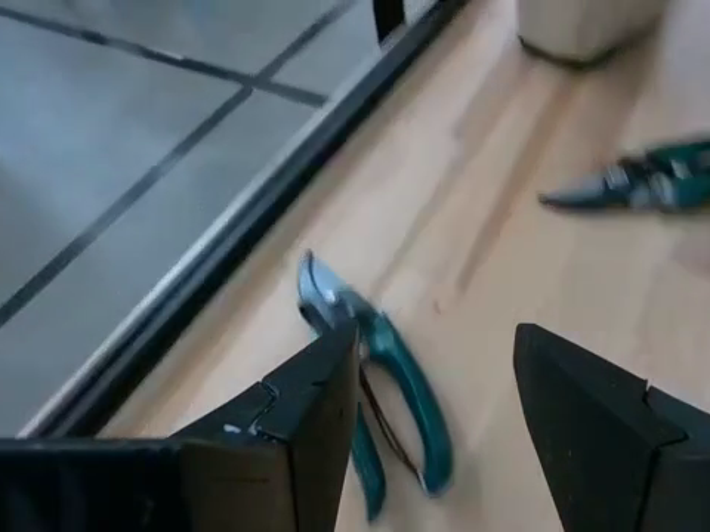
Q: Which is at less depth: the surface at (255,452) or the surface at (197,34)? Answer in JSON.
A: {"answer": "surface at (255,452)"}
Q: The surface at (518,48) vs the surface at (249,90), which is nearer the lens? Answer in JSON.
A: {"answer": "surface at (518,48)"}
Q: So how far away from us is the surface at (243,266) in this picture, in cm? Answer in JSON.
A: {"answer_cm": 32.2}
Q: Can you measure the surface at (249,90) to the surface at (243,266), in cm? Answer in JSON.
A: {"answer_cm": 189.2}
Q: Give me the direct distance from the surface at (197,34) to the surface at (518,48). In cm, please. Answer in JSON.
A: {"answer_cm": 241.7}
Q: What distance separates the surface at (194,387) from the surface at (255,452), in cm? Answer in JSON.
A: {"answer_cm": 24.7}
Q: What is the distance between the camera and the surface at (343,309), in cm? Answer in JSON.
A: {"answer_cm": 27.1}
Q: how about the surface at (194,387), is it farther than 15 centimetres from the camera
Answer in JSON.
A: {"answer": true}
